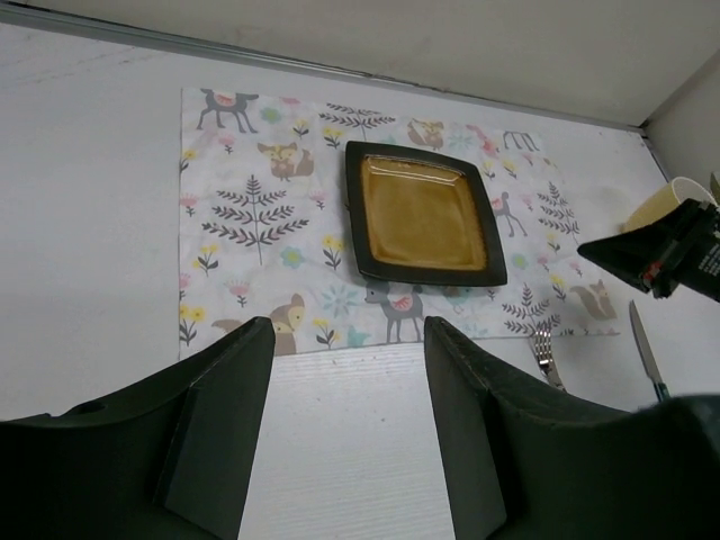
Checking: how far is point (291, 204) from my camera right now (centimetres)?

About 51.3 cm.

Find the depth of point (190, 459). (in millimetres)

I'd estimate 80 mm.

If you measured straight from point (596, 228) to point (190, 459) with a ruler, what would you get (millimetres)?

Around 723 mm, point to point.

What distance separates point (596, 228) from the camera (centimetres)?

That's 67.7 cm.

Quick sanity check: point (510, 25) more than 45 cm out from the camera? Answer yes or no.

Yes

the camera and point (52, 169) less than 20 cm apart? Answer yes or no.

No

